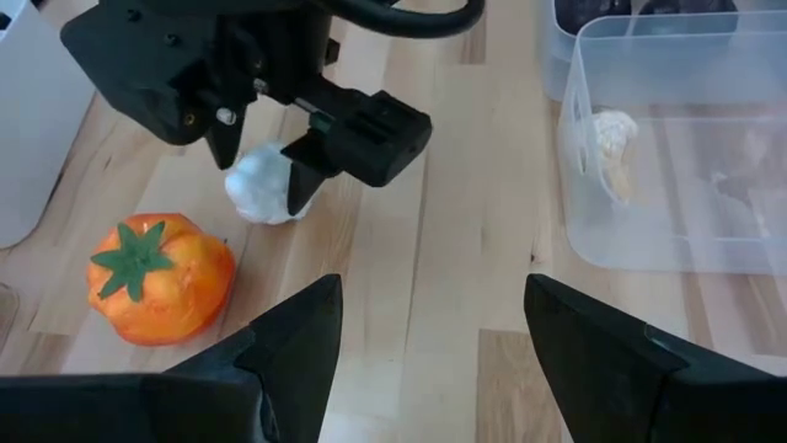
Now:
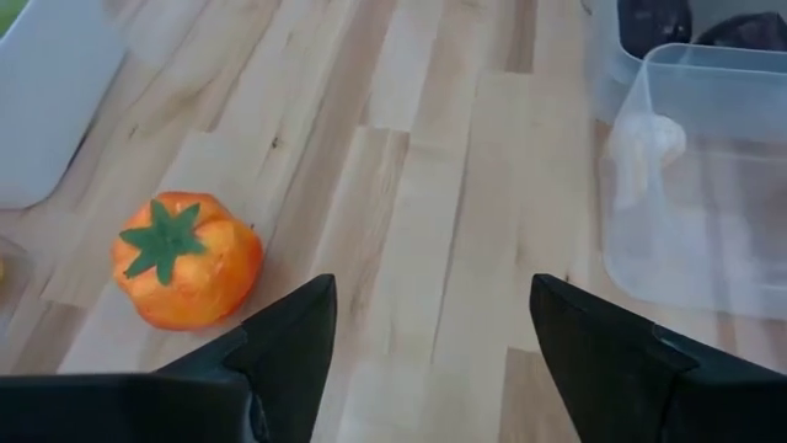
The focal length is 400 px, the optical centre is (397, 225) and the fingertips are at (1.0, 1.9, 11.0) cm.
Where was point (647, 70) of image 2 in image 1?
[580, 47]
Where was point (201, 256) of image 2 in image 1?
[169, 271]
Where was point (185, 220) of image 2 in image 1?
[151, 239]
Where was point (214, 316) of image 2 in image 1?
[189, 329]
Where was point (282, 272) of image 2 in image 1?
[256, 280]
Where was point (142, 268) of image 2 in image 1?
[114, 289]
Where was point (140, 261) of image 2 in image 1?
[112, 282]
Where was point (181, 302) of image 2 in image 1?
[154, 317]
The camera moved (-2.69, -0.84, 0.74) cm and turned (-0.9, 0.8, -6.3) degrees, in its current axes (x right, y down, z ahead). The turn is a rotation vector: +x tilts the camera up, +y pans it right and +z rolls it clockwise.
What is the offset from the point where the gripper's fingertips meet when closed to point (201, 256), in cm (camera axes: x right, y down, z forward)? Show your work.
In image 1: (169, 271)
Lens distortion: small
Corrected for the turn = (169, 271) rotated by (0.9, -0.8, 6.3) degrees = (158, 239)
Parallax in x = 158 − 201 = -43 px
Pixels from centre = 158 − 397 = -239 px
Depth = (focal length × move right − pixels from centre × move ahead) ÷ parallax = (400 × (-2.69) − (-239) × 0.74) ÷ (-43) = (-1076 − (-176.86)) ÷ (-43) = -899.14 ÷ (-43) = 20.9 cm
Right of the camera = (x − centre x) × depth ÷ focal length = (201 − 397) × 20.9 ÷ 400 = -10.2 cm
Down from the camera = (y − centre y) × depth ÷ focal length = (256 − 225) × 20.9 ÷ 400 = 1.6 cm
From the fingertips = (right, down, depth) − fingertips = (-10.2, 1.6, 20.9) − (1.0, 1.9, 11.0) = (-11.2, -0.3, 9.9) cm
Would the fingertips close on that exact spot? no
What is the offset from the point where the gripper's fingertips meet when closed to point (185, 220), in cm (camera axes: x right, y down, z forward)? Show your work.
In image 1: (151, 239)
Lens distortion: small
Corrected for the turn = (151, 239) rotated by (0.9, -0.8, 6.3) degrees = (144, 205)
Parallax in x = 144 − 185 = -41 px
Pixels from centre = 144 − 397 = -253 px
Depth = (focal length × move right − pixels from centre × move ahead) ÷ parallax = (400 × (-2.69) − (-253) × 0.74) ÷ (-41) = (-1076 − (-187.22)) ÷ (-41) = -888.78 ÷ (-41) = 21.7 cm
Right of the camera = (x − centre x) × depth ÷ focal length = (185 − 397) × 21.7 ÷ 400 = -11.5 cm
Down from the camera = (y − centre y) × depth ÷ focal length = (220 − 225) × 21.7 ÷ 400 = -0.3 cm
From the fingertips = (right, down, depth) − fingertips = (-11.5, -0.3, 21.7) − (1.0, 1.9, 11.0) = (-12.5, -2.2, 10.7) cm
Would the fingertips close on that exact spot? no
